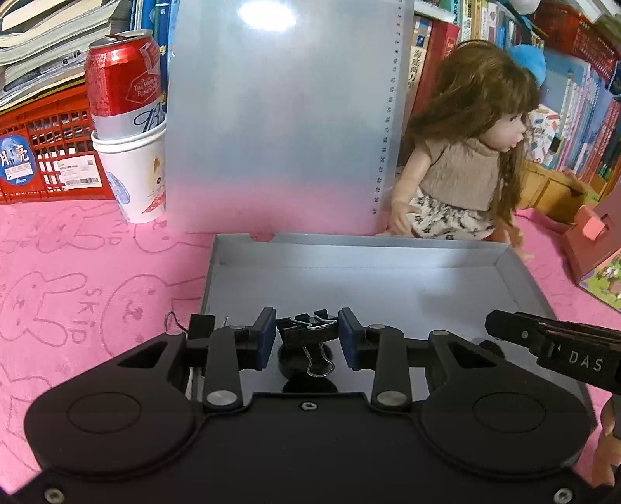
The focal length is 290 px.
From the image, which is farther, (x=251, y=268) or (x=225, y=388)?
(x=251, y=268)

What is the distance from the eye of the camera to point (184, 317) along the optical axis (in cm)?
19.2

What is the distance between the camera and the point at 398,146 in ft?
0.86

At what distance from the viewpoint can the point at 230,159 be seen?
9.69 inches

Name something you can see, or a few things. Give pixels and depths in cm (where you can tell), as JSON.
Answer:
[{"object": "paper cup", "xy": [134, 181], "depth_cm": 22.1}, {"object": "pink toy house", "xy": [598, 252]}, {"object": "black round disc", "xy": [295, 363], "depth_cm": 15.7}, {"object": "red basket", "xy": [47, 155]}, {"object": "black binder clip", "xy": [307, 332], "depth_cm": 14.0}, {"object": "shallow grey cardboard box", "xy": [388, 268], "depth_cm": 24.7}]

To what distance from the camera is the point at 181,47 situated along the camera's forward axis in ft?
0.64

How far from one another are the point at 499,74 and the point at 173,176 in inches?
12.25

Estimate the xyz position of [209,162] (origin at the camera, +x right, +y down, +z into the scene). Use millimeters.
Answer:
(-89, -73, 242)

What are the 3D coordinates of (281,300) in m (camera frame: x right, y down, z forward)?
(-0.020, 0.041, 0.210)

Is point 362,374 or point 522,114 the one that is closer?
point 362,374

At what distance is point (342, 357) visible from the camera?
184mm

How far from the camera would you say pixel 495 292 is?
0.25m

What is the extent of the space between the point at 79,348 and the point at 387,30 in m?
0.37

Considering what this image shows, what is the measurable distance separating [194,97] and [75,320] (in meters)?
0.21

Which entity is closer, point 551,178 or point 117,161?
point 117,161

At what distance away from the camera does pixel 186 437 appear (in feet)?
0.14

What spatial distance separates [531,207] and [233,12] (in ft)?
1.69

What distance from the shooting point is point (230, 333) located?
3.66 inches
